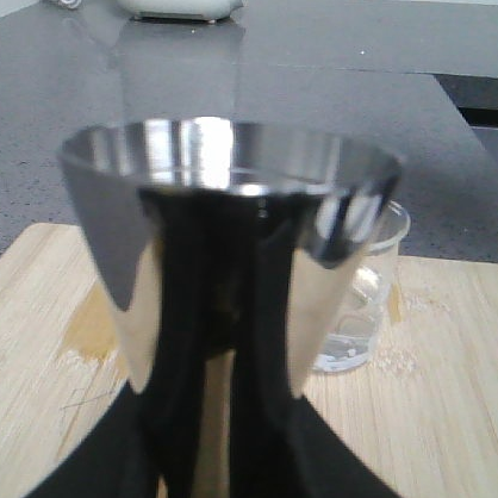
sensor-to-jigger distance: 5.8 cm.
